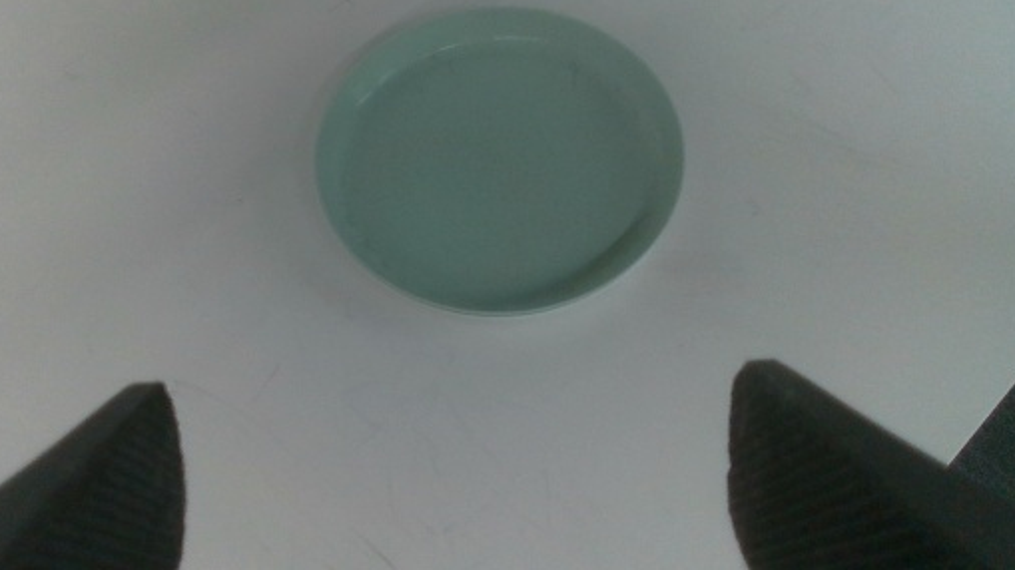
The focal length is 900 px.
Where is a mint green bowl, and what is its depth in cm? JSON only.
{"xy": [501, 138], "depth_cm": 49.0}
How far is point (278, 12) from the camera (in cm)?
55.1
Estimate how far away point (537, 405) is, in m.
0.41
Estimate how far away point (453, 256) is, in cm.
44.9
